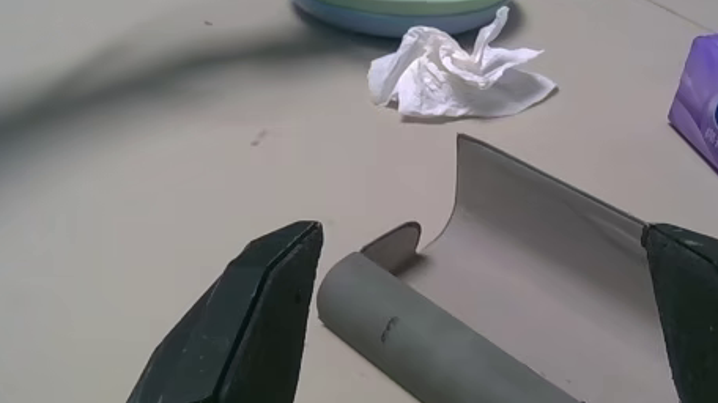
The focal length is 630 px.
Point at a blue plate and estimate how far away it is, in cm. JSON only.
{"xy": [389, 25], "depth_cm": 44.0}
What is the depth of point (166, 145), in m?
0.327
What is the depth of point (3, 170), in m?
0.298
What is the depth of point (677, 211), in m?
0.321
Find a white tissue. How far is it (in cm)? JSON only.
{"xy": [432, 79], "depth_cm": 37.4}
